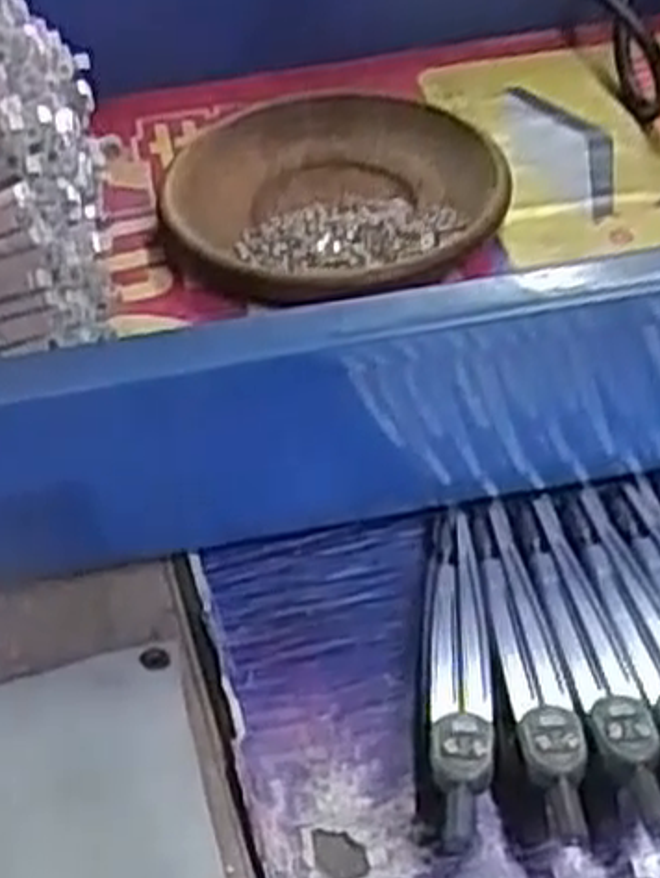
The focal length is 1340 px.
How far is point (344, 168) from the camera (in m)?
0.444
